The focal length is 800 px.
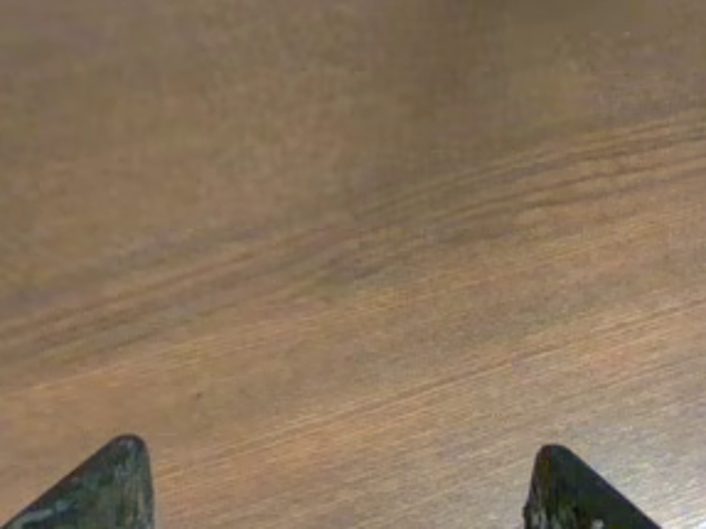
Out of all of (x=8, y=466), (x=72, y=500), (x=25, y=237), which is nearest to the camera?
(x=72, y=500)

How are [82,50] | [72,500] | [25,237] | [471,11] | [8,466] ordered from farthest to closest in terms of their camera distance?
1. [471,11]
2. [82,50]
3. [25,237]
4. [8,466]
5. [72,500]

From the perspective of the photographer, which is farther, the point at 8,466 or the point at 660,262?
the point at 660,262

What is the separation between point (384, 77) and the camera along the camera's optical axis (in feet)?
1.445

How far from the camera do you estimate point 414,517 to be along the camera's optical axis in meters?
0.383

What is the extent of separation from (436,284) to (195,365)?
0.127 metres

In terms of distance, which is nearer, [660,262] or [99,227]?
[99,227]

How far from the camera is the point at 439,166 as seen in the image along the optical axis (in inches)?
16.98

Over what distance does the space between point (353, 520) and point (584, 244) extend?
0.614ft

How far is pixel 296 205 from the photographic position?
1.356ft

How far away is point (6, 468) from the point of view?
36.1cm

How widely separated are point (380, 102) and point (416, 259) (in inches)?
3.58

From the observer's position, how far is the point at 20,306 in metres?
0.379

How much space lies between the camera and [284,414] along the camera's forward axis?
38.6 cm

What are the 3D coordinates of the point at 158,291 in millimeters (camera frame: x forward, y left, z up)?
(391, 94, -13)

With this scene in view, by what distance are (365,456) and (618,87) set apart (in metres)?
0.257

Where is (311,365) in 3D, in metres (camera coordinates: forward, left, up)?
(0.393, 0.020, -0.048)

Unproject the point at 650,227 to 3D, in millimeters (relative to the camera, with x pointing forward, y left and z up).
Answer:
(441, -165, 21)

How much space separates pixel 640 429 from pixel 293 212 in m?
0.208

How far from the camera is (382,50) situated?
444 mm

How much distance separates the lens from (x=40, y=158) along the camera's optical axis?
0.399 m

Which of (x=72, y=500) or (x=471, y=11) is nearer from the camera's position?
(x=72, y=500)

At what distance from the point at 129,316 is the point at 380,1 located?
8.88 inches
